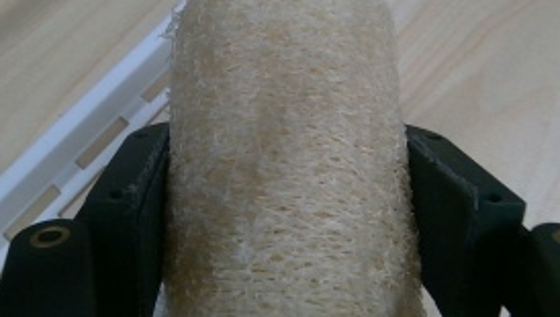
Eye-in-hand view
> The white rack @ <45, 180> is how far from the camera? Answer in a sentence.
I'd say 5.5 inches.
> How distant is the spot at pixel <469, 5> from the spot at pixel <252, 154>? Tell me briefly.
~5.8 inches
> Measure the straight-line distance from the white rack @ <45, 180> to the spot at pixel <379, 187>. Tell me briefly.
4.6 inches
> Could you work out the distance between the spot at pixel <430, 195> and the spot at pixel <550, 33>? Tell me briefly.
Straight line: 5.1 inches.
> What depth would a depth sensor at the camera report for the spot at pixel <430, 195>? Tell me briefly.
Looks like 3.1 inches.
> Between the spot at pixel <469, 5> and the spot at pixel <336, 234>, which is at greater depth? Answer in a sentence.
My answer is the spot at pixel <469, 5>.
> distance from camera to the spot at pixel <379, 187>? Answer in a sentence.
It's roughly 2.6 inches from the lens.
